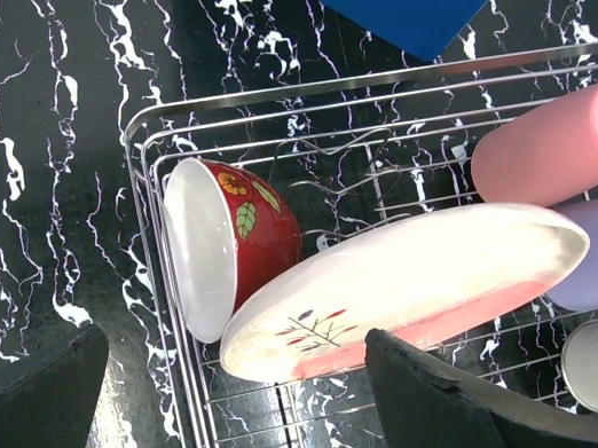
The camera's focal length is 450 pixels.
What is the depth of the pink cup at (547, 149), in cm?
32.7
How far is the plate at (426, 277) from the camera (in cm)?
21.4
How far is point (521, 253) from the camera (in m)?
0.228
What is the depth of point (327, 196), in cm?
38.8
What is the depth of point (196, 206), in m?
0.305
